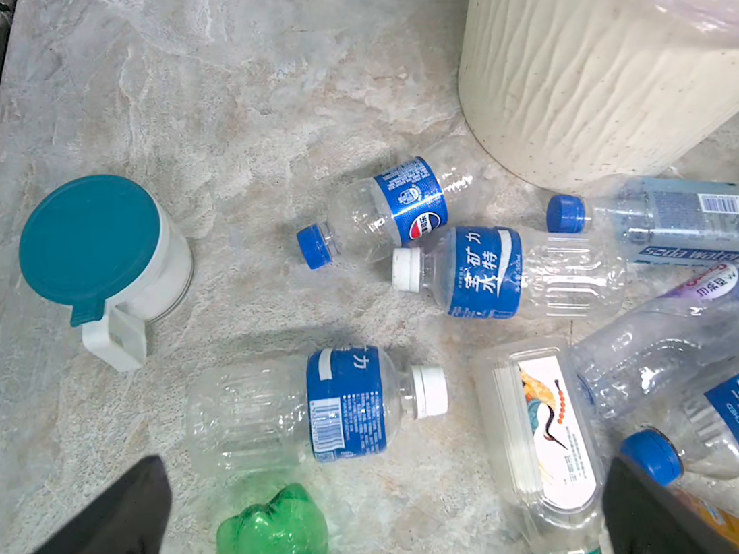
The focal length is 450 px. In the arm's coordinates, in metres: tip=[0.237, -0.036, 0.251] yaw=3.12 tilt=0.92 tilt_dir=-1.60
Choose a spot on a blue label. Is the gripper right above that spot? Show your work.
Blue label: pixel (342, 374)
Where the gripper would land: (375, 463)
Error right in the picture ≈ -0.021 m
Error up in the picture ≈ 0.047 m
Picture right, in the arm's axes = (cos(yaw), sin(yaw)) = (cos(3.12), sin(3.12)) = (-1.000, 0.022)
Picture up, in the arm's axes = (-sin(yaw), cos(yaw)) = (-0.022, -1.000)
Move = error right × picture right + error up × picture up = -0.021 × (-1.000, 0.022) + 0.047 × (-0.022, -1.000) = (0.020, -0.047) m
Target = tip + move = (0.237, -0.036) + (0.020, -0.047) = (0.257, -0.083) m
Distance to move = √(0.020² + (-0.047)²) = 0.051 m
Lined up (within 0.02 m)? 0.051 ≥ 0.02, so no
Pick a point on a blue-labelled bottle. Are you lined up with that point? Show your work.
Blue-labelled bottle: pixel (383, 211)
Where the gripper would land: (375, 463)
Error right in the picture ≈ 0.006 m
Error up in the picture ≈ 0.157 m
Picture right, in the arm's axes = (cos(yaw), sin(yaw)) = (cos(3.12), sin(3.12)) = (-1.000, 0.022)
Picture up, in the arm's axes = (-sin(yaw), cos(yaw)) = (-0.022, -1.000)
Move = error right × picture right + error up × picture up = 0.006 × (-1.000, 0.022) + 0.157 × (-0.022, -1.000) = (-0.009, -0.157) m
Target = tip + move = (0.237, -0.036) + (-0.009, -0.157) = (0.228, -0.193) m
Distance to move = √((-0.009)² + (-0.157)²) = 0.157 m
Lined up (within 0.02 m)? 0.157 ≥ 0.02, so no
